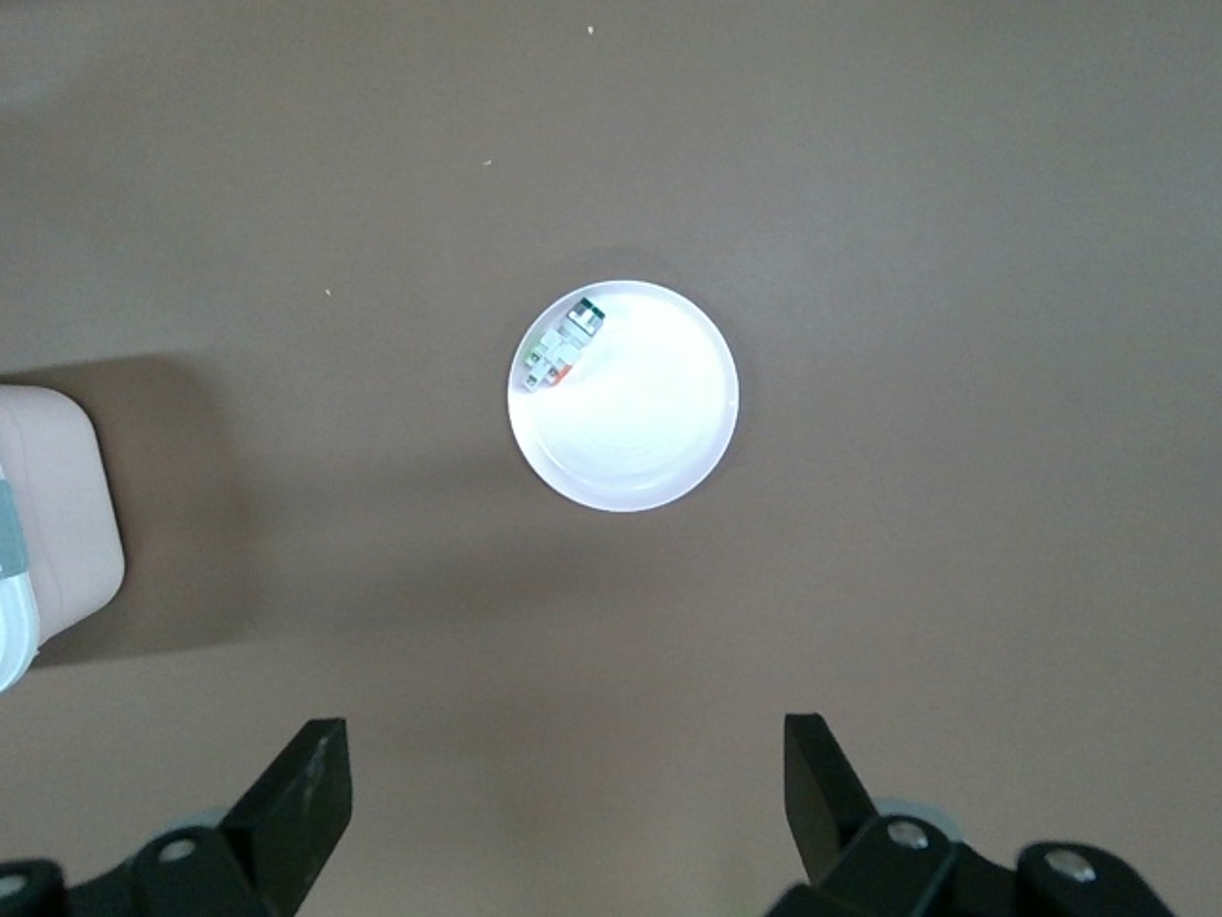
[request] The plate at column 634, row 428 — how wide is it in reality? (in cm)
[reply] 18.4
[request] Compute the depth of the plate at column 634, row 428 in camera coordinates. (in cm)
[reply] 60.8
